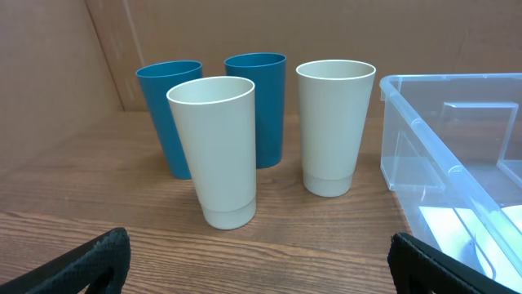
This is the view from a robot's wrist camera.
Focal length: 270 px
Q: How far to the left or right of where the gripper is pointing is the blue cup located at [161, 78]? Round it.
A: 13 centimeters to the left
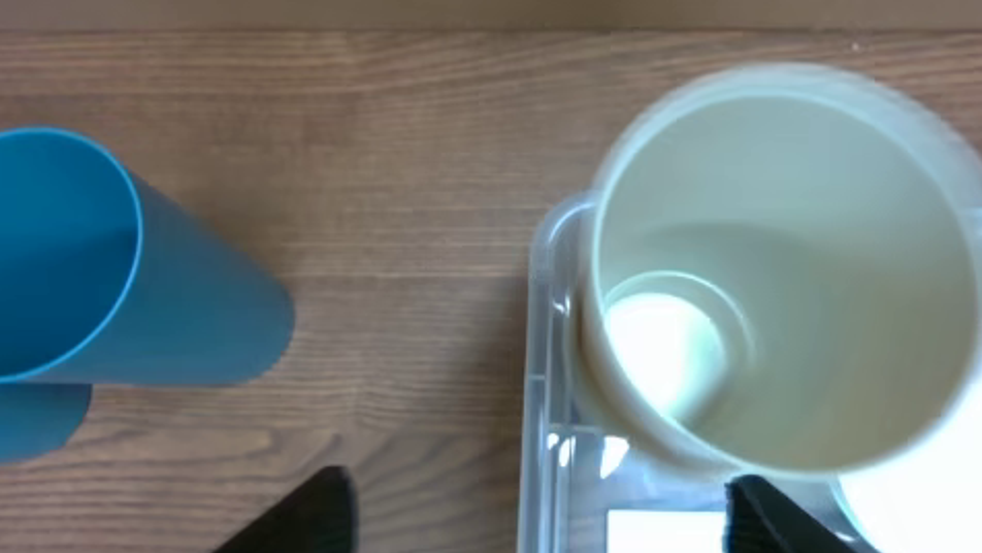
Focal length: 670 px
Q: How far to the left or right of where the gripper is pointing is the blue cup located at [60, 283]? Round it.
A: 22 centimeters to the left
